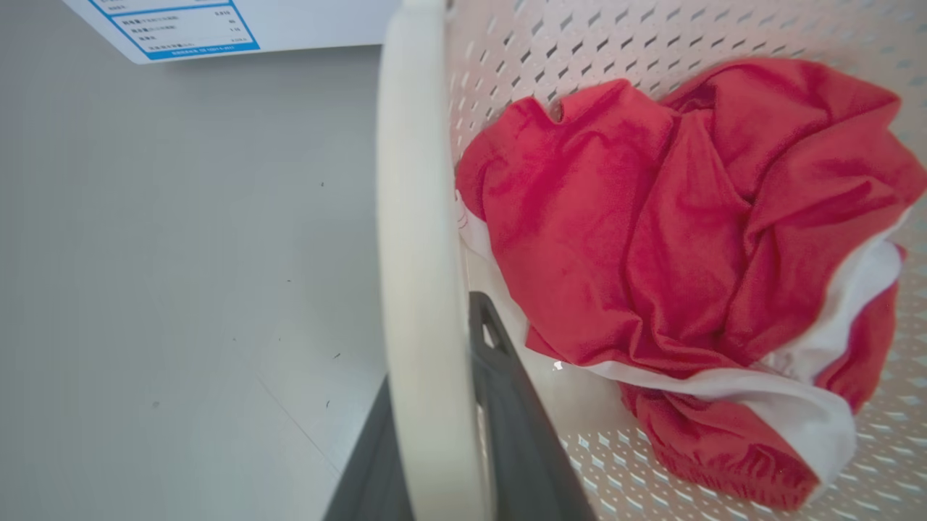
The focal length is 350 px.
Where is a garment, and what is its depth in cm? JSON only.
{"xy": [684, 218], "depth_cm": 16.9}
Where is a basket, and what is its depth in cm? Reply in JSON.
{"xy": [471, 66], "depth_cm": 13.3}
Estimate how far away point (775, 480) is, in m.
0.13
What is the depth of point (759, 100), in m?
0.16
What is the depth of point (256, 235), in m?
0.19
